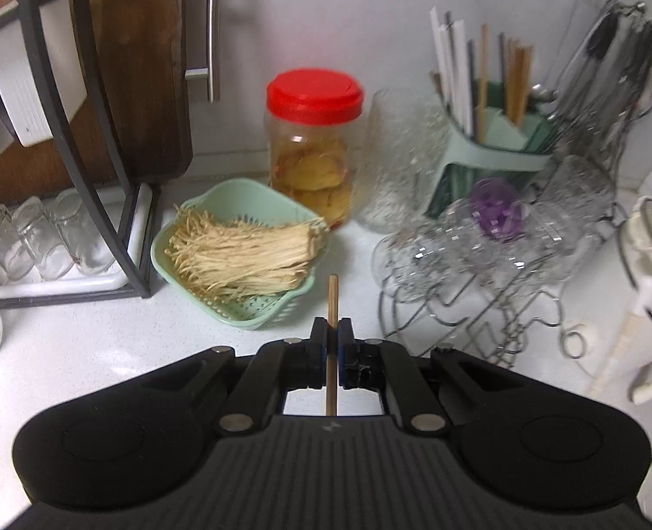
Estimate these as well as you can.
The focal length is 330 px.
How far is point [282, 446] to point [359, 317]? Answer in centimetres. 27.9
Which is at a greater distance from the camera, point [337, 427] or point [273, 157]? point [273, 157]
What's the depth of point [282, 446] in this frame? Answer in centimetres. 5.5
